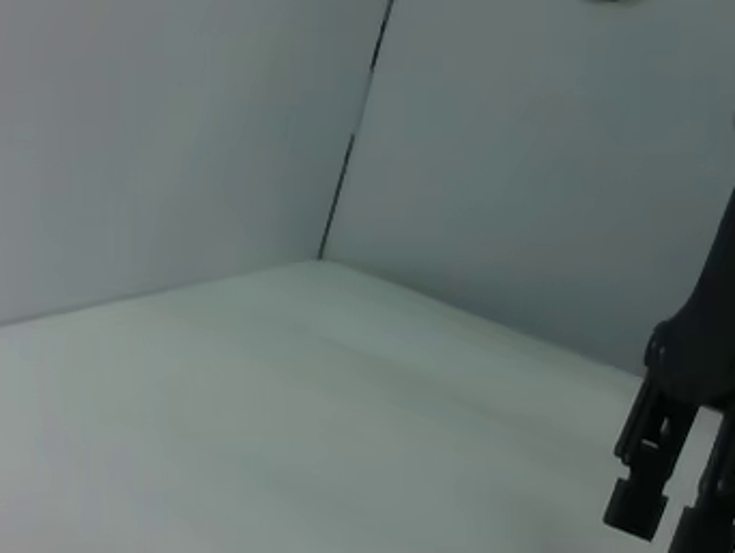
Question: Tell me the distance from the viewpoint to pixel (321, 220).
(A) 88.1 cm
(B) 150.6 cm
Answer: A

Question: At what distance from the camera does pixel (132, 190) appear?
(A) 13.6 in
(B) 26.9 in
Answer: B

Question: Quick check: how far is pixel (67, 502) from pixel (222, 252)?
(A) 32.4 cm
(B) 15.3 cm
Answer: A

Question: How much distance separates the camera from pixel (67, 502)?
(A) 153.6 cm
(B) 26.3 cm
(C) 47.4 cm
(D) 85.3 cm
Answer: C

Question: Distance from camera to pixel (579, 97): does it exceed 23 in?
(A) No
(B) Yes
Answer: B

